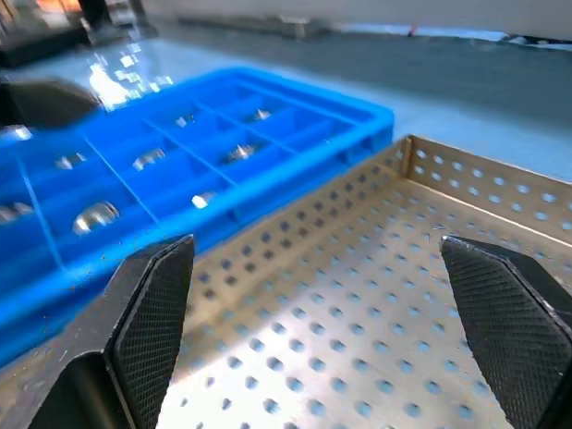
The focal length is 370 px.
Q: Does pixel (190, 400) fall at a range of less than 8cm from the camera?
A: No.
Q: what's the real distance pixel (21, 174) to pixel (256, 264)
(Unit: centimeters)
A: Around 21.6cm.
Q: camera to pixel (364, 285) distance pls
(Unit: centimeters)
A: Around 21.5cm.
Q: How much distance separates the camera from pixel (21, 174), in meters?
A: Around 0.283m.
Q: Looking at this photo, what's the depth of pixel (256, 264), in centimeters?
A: Around 21.6cm.
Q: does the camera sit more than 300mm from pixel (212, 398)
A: No.
